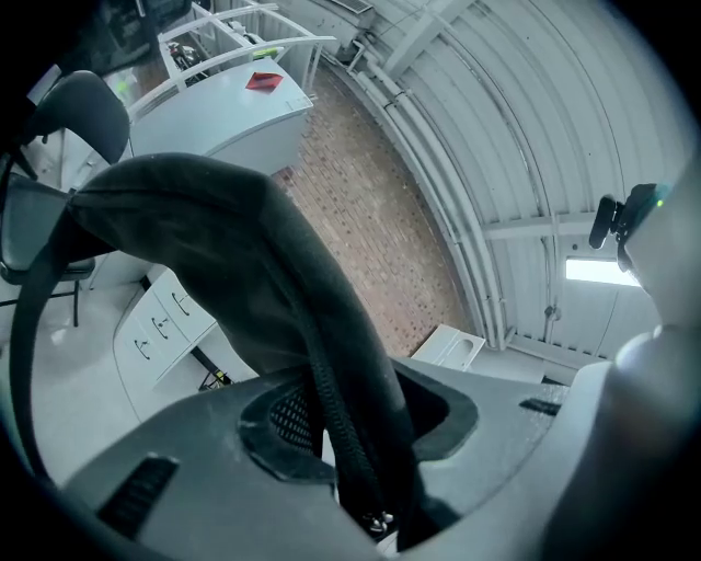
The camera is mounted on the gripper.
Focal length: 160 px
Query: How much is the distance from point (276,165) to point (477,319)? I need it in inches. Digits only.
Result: 116.7
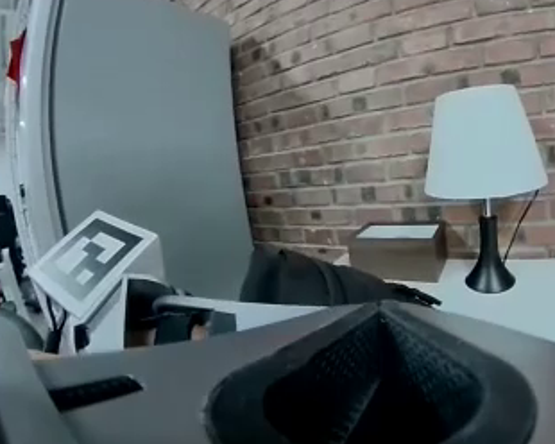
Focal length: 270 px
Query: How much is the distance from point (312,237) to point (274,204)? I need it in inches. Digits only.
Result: 6.7
